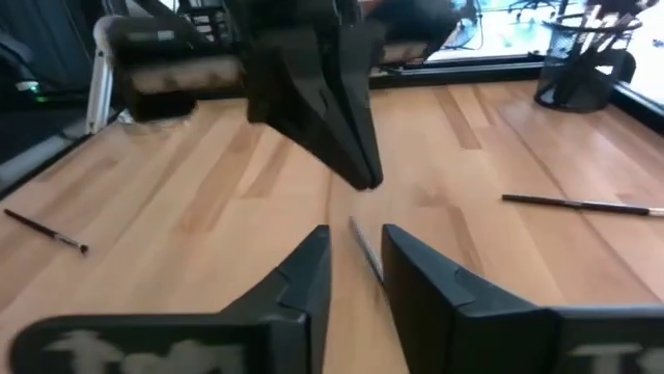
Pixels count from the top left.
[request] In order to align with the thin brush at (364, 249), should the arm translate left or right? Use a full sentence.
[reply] The side of the gripper that the thin brush at (364, 249) is on is the right.
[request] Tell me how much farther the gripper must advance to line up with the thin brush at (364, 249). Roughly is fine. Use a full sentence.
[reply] In the pointing direction, the distance still to close between the jaws and the thin brush at (364, 249) is 5 inches.
